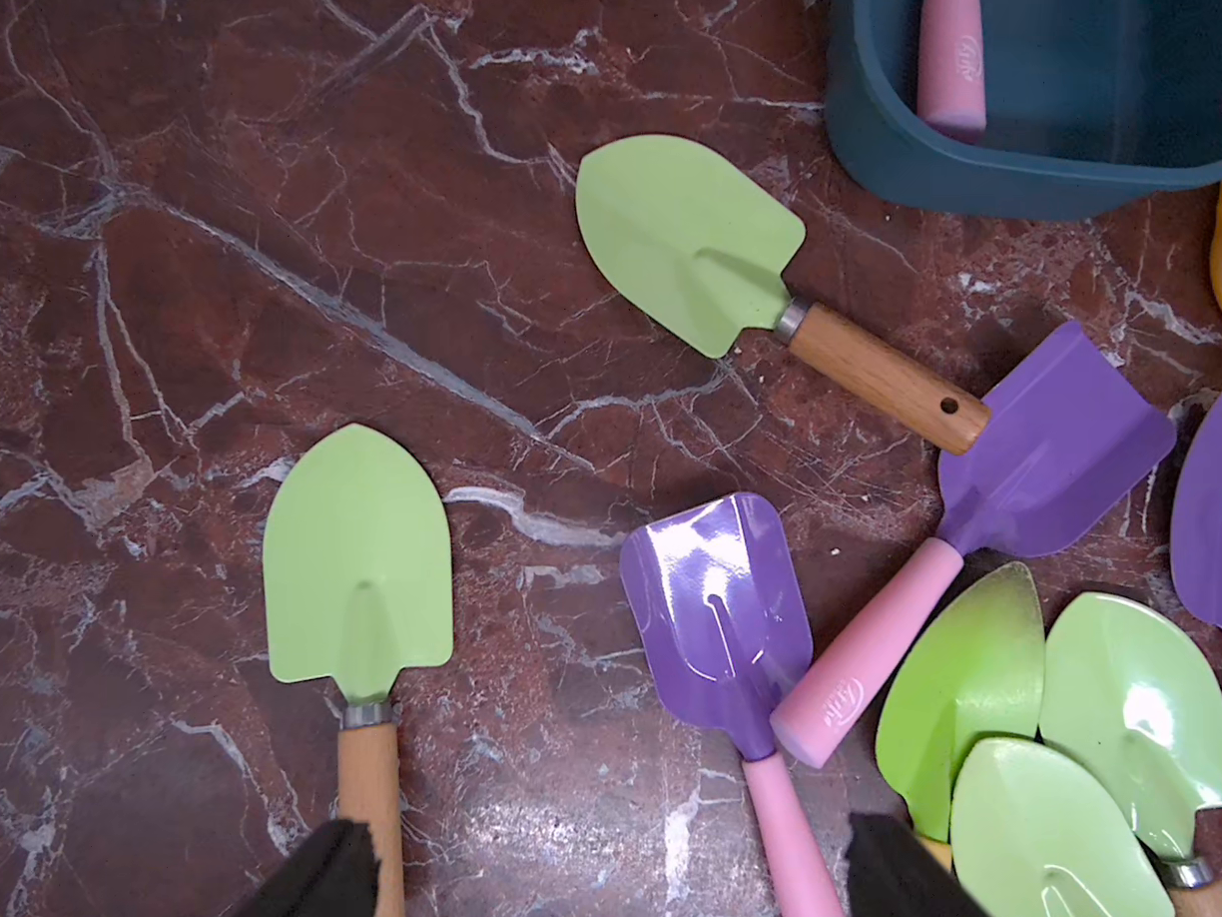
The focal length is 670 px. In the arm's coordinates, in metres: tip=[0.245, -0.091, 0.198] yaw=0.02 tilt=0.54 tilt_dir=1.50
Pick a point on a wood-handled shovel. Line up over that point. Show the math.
Wood-handled shovel: at (353, 531)
Where the gripper would land: (580, 633)
Gap right in the image ≈ -0.093 m
Gap up in the image ≈ 0.040 m
Image right, in the arm's axes = (cos(yaw), sin(yaw)) = (cos(0.02), sin(0.02)) = (1.000, 0.020)
Image up, in the arm's axes = (-sin(yaw), cos(yaw)) = (-0.020, 1.000)
Move = gap right × image right + gap up × image up = -0.093 × (1.000, 0.020) + 0.040 × (-0.020, 1.000) = (-0.094, 0.038) m
New position = tip + move = (0.245, -0.091) + (-0.094, 0.038) = (0.151, -0.053) m
Length of the move = √((-0.094)² + 0.038²) = 0.101 m
Lined up to begin with (within 0.02 m)? 0.101 ≥ 0.02, so no
